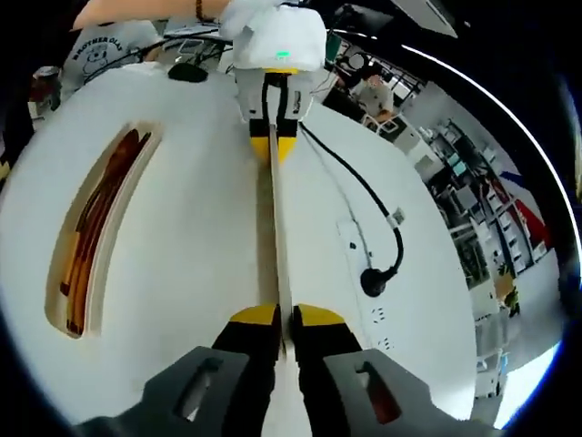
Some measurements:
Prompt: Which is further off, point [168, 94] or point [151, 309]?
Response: Probably point [168, 94].

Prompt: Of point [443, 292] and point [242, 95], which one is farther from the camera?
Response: Looks like point [443, 292].

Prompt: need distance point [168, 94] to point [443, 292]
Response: Just about 693 mm.

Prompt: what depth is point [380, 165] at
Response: Roughly 454 mm.

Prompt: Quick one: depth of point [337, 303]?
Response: Roughly 180 mm from the viewpoint.

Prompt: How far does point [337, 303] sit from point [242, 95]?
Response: That's roughly 237 mm.

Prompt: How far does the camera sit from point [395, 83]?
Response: Looks like 3744 mm.

